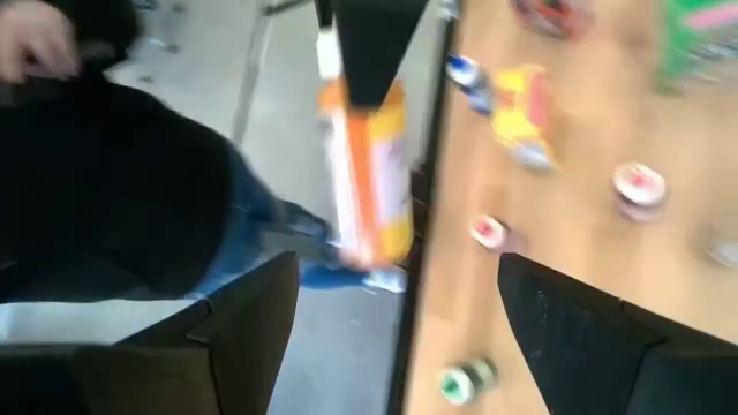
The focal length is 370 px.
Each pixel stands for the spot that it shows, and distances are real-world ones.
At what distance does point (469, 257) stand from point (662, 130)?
24.8cm

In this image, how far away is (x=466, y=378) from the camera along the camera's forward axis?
36.7 cm

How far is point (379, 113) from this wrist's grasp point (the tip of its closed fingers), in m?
0.07

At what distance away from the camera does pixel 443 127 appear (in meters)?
0.54

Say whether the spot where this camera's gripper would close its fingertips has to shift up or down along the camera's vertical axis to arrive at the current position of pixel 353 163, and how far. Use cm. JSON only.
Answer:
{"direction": "up", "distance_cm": 3.6}

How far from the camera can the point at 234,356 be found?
0.219 feet

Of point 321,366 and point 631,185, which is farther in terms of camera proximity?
point 321,366

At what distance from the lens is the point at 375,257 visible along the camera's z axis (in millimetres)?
177

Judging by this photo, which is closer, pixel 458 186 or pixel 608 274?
pixel 608 274

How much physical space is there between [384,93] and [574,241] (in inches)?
14.58

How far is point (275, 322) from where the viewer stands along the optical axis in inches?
3.38

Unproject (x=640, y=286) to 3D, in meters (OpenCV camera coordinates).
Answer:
(0.277, 0.082, 0.376)

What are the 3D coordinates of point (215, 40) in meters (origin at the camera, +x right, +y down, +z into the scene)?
(-1.080, -1.166, 2.647)

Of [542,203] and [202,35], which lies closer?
[542,203]

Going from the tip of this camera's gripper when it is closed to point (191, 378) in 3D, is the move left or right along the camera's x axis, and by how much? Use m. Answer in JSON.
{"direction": "left", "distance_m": 0.036}

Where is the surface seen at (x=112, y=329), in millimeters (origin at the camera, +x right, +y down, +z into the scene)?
(-1649, 804, 2405)

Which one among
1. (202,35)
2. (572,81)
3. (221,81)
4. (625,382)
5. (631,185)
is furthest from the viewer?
(202,35)

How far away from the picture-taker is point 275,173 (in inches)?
78.72

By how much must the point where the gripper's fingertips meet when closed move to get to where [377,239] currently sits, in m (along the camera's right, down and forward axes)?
(-0.006, -0.003, 0.063)

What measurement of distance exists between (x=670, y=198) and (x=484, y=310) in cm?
22.7

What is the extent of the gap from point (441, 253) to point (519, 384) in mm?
177

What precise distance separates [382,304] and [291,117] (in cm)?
113.5

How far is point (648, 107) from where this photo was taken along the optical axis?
404mm

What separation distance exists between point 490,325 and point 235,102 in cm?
226.8

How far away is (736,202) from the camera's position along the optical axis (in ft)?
1.15

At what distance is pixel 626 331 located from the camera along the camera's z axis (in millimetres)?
62

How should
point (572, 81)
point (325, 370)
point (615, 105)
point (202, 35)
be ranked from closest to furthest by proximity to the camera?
point (615, 105) → point (572, 81) → point (325, 370) → point (202, 35)
